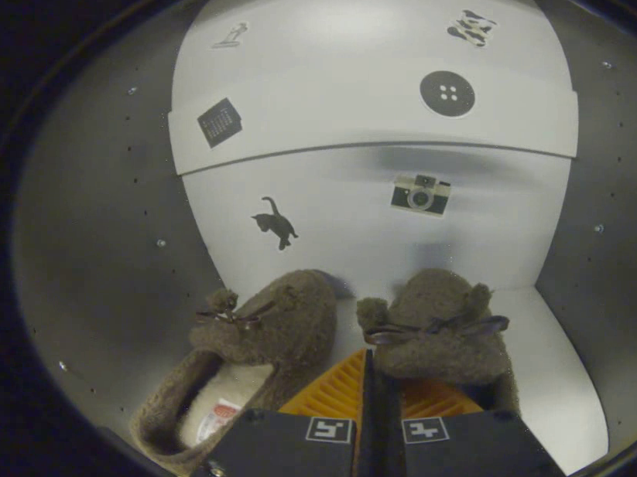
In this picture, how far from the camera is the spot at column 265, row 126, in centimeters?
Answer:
17.5 cm or so.
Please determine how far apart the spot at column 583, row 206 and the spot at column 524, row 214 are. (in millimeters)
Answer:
My estimate is 57 mm.
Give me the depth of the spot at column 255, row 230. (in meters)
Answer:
Looks like 0.225 m.
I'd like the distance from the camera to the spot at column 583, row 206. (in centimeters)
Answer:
The camera is 11.5 cm from the spot at column 583, row 206.
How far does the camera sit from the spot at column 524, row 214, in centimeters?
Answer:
Somewhere near 16.0 cm.
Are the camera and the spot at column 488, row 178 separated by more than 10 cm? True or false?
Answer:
true
